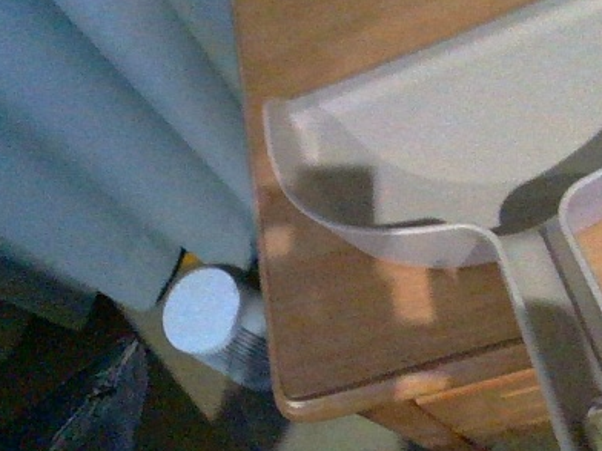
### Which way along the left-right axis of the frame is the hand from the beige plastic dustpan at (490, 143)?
left

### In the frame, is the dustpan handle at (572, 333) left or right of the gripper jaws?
right

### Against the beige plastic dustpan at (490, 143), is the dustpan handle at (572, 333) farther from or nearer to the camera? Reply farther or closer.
closer

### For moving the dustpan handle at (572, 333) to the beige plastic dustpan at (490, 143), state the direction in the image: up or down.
up

